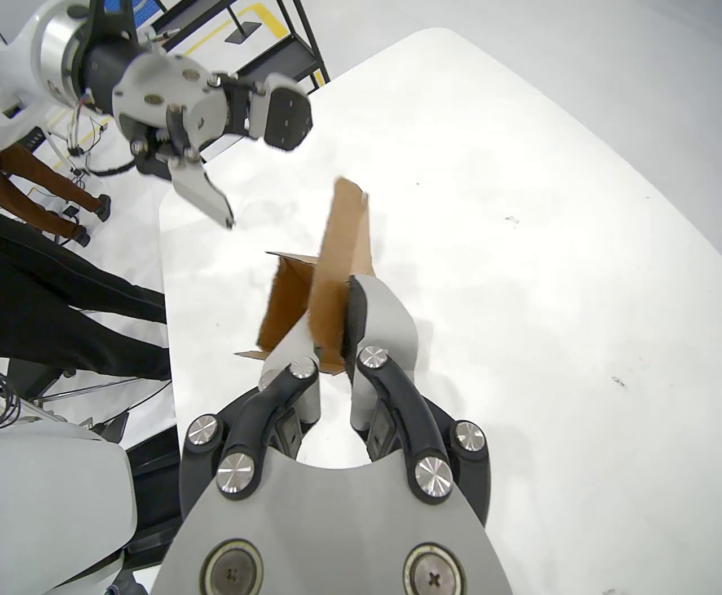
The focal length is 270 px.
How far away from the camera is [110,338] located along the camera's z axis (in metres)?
0.753

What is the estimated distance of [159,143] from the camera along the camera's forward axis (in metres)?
0.176

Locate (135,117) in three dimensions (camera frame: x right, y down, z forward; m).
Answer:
(-0.133, -0.109, 0.163)

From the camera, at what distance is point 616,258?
9.19 inches

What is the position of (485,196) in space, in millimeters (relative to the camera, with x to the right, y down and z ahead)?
(156, -105, 298)

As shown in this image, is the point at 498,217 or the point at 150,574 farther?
the point at 150,574

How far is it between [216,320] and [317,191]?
22.6 cm

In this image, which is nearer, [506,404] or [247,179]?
[506,404]

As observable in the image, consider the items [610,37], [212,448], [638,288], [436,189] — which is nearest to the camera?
[212,448]

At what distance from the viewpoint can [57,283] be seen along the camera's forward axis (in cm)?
65.4

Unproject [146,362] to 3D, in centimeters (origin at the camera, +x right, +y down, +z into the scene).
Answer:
(-64.8, 23.5, 86.4)

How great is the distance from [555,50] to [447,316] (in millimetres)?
1670

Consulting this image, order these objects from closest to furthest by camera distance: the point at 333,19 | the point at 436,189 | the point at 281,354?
the point at 281,354 < the point at 436,189 < the point at 333,19

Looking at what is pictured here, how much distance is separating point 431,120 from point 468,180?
0.115m

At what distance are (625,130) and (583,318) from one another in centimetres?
125.3

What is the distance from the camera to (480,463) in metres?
0.066

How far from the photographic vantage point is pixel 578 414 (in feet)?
0.684

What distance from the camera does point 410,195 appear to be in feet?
1.086

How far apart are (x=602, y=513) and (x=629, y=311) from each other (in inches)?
6.46

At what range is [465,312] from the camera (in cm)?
26.6

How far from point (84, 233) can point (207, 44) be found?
194.5 centimetres

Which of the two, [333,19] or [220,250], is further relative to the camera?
[333,19]

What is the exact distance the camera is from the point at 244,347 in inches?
13.38
